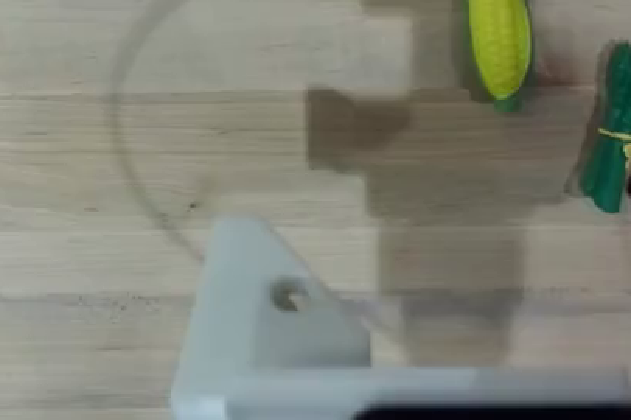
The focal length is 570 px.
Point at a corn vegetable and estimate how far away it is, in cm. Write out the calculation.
Position in the image: (498, 19)
Endpoints: (468, 31), (530, 25)
Size in the image = sqrt((530 - 468)**2 + (31 - 25)**2) = 62 px
Actual size ~ 3.6 cm
Depth = focal length * actual size / size in the image = 570 * 3.6 / 62 = 33.1 cm
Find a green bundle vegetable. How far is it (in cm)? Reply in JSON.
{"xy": [622, 126], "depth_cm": 35.3}
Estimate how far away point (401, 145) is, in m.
0.370
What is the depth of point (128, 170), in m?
0.375
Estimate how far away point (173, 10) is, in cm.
36.7
